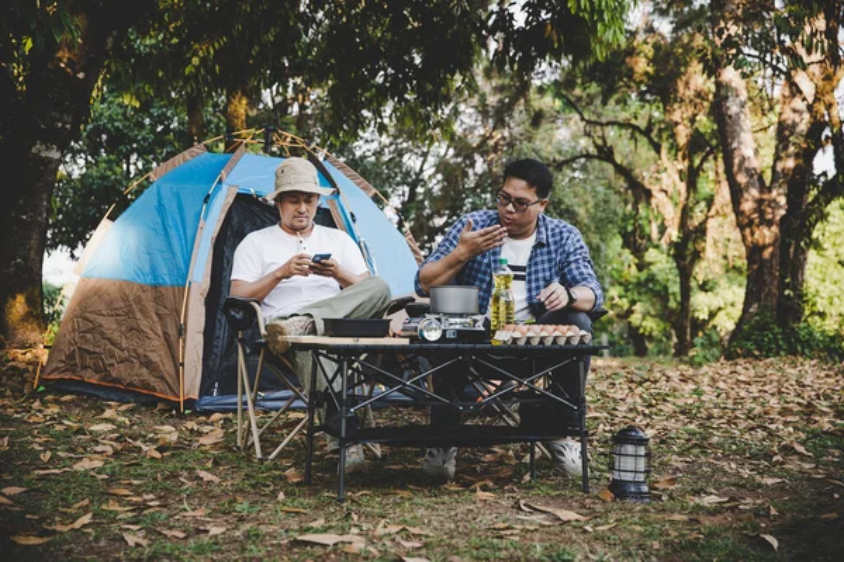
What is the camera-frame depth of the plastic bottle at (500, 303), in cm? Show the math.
Opposite edges: (502, 258), (502, 329)
Actual size parallel to the image plane ≈ 28.1 cm
Apparent size = 329 - 258 = 71 px
Focal length ≈ 810 px
Depth = focal length × actual size / apparent size = 810 × 28.1 / 71 = 320.6 cm
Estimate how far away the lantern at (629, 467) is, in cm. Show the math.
Opposite edges: (629, 425), (629, 500)
Actual size parallel to the image plane ≈ 28.2 cm
Apparent size = 500 - 425 = 75 px
Depth = focal length × actual size / apparent size = 810 × 28.2 / 75 = 304.6 cm
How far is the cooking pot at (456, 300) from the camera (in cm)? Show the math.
Opposite edges: (429, 300), (478, 300)
Actual size parallel to the image plane ≈ 18.5 cm
Apparent size = 478 - 429 = 49 px
Depth = focal length × actual size / apparent size = 810 × 18.5 / 49 = 305.8 cm
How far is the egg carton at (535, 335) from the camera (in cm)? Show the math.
Opposite edges: (493, 335), (591, 335)
Actual size parallel to the image plane ≈ 36.3 cm
Apparent size = 591 - 493 = 98 px
Depth = focal length × actual size / apparent size = 810 × 36.3 / 98 = 300.0 cm
